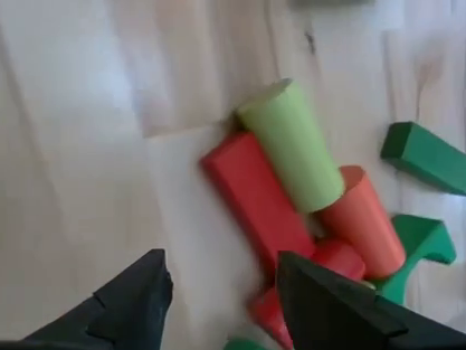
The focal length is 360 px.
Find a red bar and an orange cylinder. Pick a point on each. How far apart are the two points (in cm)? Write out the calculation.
Red bar: at (254, 204), depth: about 17.4 cm
Orange cylinder: at (360, 219), depth: about 18.7 cm
Difference across the image: about 5.8 cm
Depth difference = 18.7 - 17.4 = 1.3 cm
Total distance = sqrt(difference across the image^2 + depth difference^2) = sqrt(5.8^2 + 1.3^2) = 5.9 cm
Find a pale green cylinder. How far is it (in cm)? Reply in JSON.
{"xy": [294, 144], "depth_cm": 16.5}
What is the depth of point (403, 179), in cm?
23.6
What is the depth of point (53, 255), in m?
0.154
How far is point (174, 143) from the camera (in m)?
0.169
